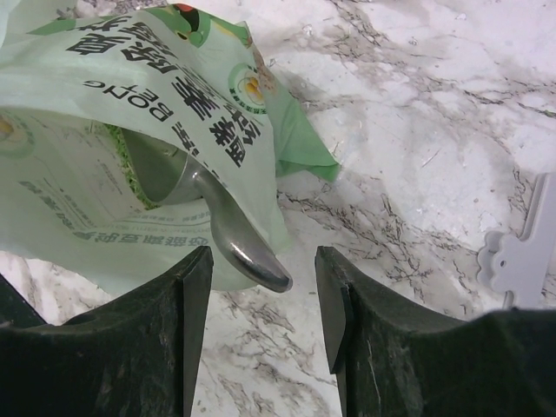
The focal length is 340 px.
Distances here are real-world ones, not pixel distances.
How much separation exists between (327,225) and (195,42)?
187 mm

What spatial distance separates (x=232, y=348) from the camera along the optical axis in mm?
353

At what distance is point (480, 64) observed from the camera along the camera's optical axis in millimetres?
279

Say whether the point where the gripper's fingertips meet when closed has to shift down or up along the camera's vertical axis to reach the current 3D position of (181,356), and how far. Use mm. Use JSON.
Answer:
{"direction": "down", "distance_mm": 24}

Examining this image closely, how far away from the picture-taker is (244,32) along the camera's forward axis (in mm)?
253

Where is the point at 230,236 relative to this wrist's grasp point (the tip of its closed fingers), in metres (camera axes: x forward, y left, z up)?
(0.011, 0.016, 0.006)

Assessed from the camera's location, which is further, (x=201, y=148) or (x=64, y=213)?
(x=64, y=213)

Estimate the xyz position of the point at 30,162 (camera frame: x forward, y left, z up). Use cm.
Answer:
(20.2, 14.8, 2.8)

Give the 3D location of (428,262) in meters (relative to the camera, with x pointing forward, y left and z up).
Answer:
(0.292, -0.128, -0.045)

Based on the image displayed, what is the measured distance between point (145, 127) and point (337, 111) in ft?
0.726

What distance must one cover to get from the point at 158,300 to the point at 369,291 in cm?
5.6

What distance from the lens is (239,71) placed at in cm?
23.7

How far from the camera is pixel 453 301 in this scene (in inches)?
11.23

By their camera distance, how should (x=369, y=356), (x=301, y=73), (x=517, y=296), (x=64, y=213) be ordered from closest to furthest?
(x=369, y=356)
(x=64, y=213)
(x=517, y=296)
(x=301, y=73)

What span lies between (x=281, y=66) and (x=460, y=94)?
164 mm

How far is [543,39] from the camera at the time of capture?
0.868 ft

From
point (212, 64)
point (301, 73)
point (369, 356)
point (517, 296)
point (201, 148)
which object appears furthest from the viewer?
point (301, 73)

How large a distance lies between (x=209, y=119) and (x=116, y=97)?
0.147 ft

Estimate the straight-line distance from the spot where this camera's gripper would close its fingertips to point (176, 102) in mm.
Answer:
77

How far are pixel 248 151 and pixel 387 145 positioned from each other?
16.2 cm

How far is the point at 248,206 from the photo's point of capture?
16.3 centimetres

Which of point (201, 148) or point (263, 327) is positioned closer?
point (201, 148)

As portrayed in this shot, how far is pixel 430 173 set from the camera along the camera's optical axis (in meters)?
0.291

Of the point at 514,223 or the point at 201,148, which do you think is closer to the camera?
the point at 201,148

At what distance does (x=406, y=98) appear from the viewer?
298 mm

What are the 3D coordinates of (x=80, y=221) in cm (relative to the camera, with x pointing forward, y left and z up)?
(20.7, 12.2, -0.7)

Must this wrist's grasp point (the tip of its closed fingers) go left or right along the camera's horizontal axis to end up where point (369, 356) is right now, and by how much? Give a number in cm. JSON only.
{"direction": "right", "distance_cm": 2.5}
